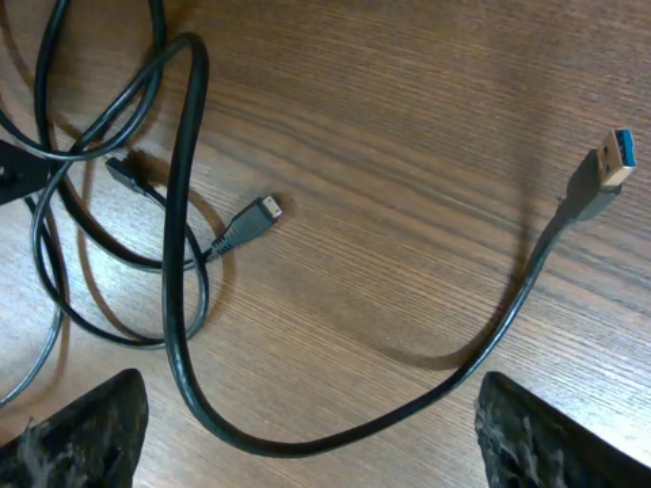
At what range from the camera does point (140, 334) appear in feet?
0.92

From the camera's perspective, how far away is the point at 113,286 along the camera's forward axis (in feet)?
0.92

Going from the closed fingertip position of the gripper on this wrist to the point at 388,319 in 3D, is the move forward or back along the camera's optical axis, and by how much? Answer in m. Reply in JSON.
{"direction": "forward", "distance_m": 0.126}

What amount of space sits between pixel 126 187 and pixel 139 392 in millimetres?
190

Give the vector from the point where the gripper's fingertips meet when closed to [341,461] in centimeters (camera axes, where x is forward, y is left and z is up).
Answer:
(15.7, -1.3, -9.0)

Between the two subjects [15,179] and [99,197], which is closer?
[15,179]

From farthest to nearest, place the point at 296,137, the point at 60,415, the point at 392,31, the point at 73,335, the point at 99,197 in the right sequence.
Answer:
the point at 73,335
the point at 99,197
the point at 296,137
the point at 392,31
the point at 60,415

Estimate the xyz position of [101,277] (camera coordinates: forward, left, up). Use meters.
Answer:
(0.281, 0.146, -0.022)

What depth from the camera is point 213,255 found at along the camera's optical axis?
243 millimetres

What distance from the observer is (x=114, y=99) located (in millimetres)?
244

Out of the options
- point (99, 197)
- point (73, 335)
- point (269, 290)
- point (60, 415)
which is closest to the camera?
point (60, 415)

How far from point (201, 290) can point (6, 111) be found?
0.18 m

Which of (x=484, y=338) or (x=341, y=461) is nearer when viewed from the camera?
(x=484, y=338)

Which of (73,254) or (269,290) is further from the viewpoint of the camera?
(73,254)

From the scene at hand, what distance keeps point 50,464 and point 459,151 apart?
0.581 ft

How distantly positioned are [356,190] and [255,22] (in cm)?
9.3

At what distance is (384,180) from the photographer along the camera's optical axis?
0.20m

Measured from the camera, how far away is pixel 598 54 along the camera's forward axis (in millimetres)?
167

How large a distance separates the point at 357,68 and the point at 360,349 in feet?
0.45

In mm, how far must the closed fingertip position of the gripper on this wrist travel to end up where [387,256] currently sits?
126

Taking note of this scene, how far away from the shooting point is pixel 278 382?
0.832ft

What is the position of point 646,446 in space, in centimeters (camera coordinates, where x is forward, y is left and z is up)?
(19.5, -14.0, -8.8)

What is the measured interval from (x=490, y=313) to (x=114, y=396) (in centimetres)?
16.7

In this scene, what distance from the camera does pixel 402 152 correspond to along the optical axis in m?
0.20

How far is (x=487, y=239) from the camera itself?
0.20 meters

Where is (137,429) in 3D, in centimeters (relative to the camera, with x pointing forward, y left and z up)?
(9.4, 4.1, -4.0)

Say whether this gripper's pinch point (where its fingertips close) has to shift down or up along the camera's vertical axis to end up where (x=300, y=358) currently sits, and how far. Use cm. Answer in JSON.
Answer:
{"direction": "down", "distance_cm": 2.9}
